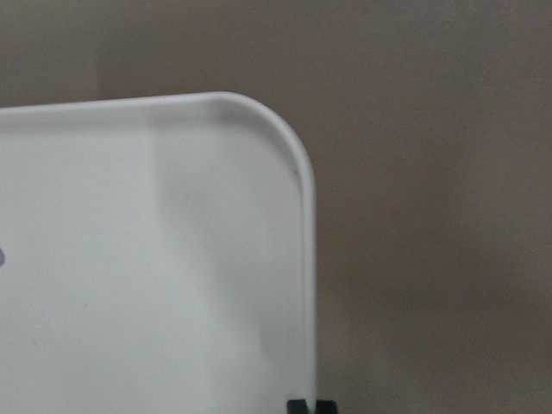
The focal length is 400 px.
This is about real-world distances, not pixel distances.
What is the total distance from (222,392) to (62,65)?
0.269 metres

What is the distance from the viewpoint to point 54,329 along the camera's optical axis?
21.7 cm

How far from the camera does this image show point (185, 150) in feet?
0.626

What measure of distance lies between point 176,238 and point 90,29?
19.9 cm

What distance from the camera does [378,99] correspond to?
246mm

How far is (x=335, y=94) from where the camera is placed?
25.3cm

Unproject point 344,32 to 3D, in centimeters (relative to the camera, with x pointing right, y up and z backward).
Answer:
(4.1, 10.6, -24.4)

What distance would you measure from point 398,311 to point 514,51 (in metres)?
0.172

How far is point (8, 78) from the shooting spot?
0.328 m

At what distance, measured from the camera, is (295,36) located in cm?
25.3

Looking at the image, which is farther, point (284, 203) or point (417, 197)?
point (417, 197)

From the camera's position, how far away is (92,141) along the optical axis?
202mm

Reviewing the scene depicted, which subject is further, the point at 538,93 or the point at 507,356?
the point at 507,356

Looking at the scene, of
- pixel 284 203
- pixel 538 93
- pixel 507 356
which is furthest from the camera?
pixel 507 356

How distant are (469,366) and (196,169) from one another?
217 millimetres

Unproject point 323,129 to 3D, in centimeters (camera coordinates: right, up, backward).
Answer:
(3.0, 4.9, -25.9)

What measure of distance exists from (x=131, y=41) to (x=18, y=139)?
0.116 metres

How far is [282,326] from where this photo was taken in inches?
7.37

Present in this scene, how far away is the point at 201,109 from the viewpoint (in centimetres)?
18.9

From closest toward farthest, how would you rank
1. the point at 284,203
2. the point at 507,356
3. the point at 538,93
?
the point at 284,203, the point at 538,93, the point at 507,356

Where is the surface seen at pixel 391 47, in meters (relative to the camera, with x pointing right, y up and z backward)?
(0.068, 0.094, -0.238)

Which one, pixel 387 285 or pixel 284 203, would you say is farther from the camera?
pixel 387 285

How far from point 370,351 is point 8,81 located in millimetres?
357
